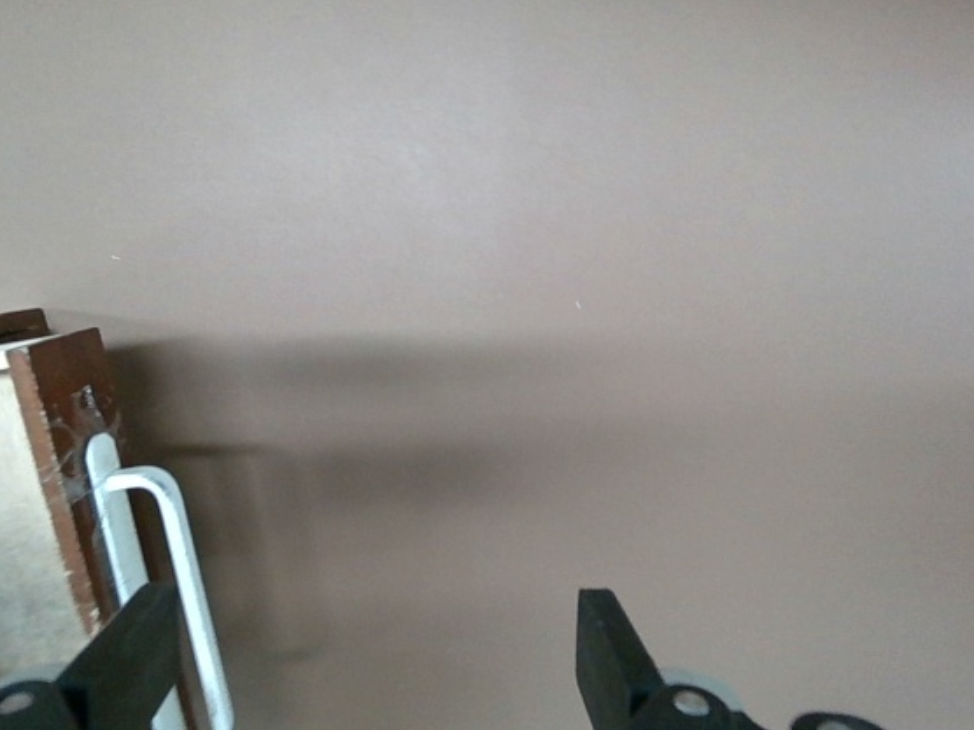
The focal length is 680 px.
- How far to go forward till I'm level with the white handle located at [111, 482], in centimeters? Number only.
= 19.5
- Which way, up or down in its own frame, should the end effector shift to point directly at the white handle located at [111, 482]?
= down
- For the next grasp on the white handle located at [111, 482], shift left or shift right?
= left
